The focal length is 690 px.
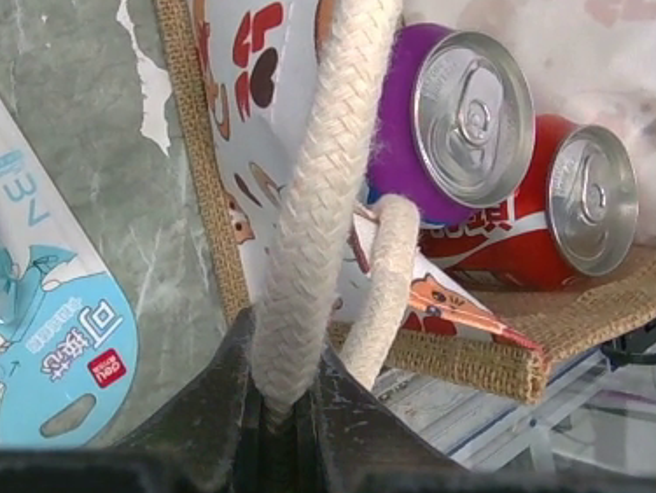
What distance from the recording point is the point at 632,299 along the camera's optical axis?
0.210m

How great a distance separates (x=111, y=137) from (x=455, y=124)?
0.428ft

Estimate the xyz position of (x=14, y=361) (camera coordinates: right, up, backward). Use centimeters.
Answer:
(-11.0, -4.0, -23.4)

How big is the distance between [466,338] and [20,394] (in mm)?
157

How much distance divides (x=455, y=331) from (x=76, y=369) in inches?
5.70

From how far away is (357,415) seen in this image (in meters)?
0.086

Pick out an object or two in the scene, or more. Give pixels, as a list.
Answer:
- canvas bag [238,44]

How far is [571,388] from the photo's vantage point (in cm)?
43.8

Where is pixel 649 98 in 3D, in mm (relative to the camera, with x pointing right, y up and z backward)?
(121, 56, -263)

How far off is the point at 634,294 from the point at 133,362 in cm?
17.7

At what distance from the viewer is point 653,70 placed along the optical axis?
260 millimetres

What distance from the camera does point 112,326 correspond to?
25.6cm

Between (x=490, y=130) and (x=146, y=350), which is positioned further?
(x=146, y=350)

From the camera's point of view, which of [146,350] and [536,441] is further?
[536,441]

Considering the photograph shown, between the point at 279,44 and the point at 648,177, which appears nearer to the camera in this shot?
the point at 279,44

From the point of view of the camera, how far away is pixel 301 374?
0.099 metres

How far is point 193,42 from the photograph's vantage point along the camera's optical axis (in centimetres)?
26.1

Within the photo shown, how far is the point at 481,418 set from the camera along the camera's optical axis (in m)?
0.387
